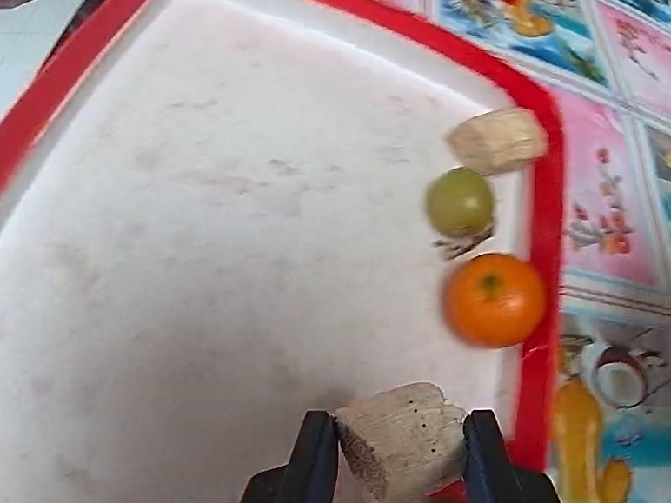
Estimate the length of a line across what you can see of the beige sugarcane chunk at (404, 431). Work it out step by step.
Physical size ~ 2.5 cm
Edges: (391, 389), (424, 495)
Size in pixels = sqrt((424 - 391)**2 + (495 - 389)**2) = 111 px
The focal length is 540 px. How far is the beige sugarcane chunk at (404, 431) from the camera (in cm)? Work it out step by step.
Distance from the camera = focal length * physical size / size in pixels = 540 * 2.5 / 111 = 12.2 cm
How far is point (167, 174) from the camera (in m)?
0.18
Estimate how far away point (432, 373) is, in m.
0.19
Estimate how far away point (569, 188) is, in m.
0.27
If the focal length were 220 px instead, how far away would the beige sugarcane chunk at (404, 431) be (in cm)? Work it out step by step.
Distance from the camera = focal length * physical size / size in pixels = 220 * 2.5 / 111 = 5.0 cm
